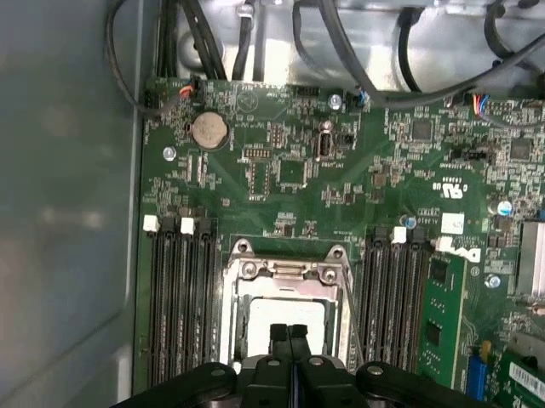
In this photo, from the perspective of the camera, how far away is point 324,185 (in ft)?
0.648

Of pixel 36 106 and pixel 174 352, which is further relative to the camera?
pixel 174 352

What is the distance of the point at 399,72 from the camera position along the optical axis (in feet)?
0.677

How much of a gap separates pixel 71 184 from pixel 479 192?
0.694 feet

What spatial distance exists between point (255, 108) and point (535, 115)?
0.163 metres

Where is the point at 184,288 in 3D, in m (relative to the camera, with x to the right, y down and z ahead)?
(-0.051, 0.048, 0.199)

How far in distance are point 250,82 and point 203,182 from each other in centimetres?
6.4

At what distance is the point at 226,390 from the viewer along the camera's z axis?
10.0 centimetres

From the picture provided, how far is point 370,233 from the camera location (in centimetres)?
19.7

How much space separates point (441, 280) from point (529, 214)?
0.073m

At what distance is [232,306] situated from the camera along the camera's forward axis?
7.82 inches

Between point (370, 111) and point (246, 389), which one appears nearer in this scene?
point (246, 389)

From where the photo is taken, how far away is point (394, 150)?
0.196 metres

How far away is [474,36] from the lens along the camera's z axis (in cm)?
20.6

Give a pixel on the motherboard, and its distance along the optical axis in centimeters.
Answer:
(289, 170), 19.8 centimeters

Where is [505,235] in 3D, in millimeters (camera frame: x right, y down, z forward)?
(138, 17, 197)

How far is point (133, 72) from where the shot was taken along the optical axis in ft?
0.607

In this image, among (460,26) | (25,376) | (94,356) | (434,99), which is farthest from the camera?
(460,26)
